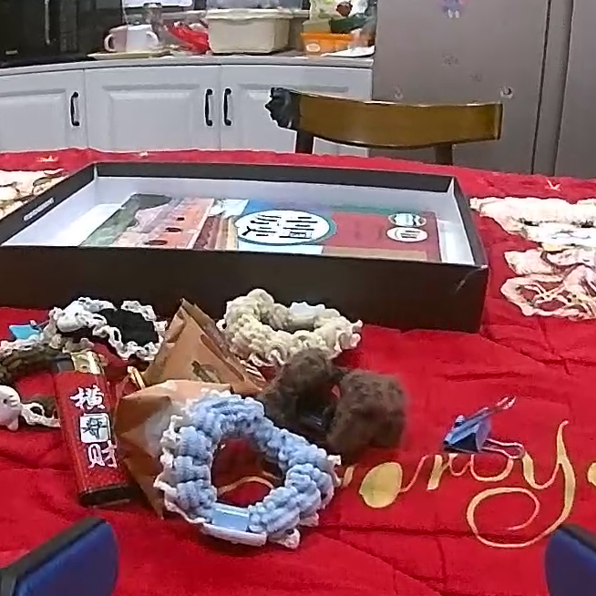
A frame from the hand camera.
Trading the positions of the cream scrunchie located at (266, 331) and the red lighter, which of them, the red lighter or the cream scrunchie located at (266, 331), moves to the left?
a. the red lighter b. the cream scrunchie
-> b.
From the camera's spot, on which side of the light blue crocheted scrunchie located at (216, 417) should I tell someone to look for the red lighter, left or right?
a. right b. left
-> b.
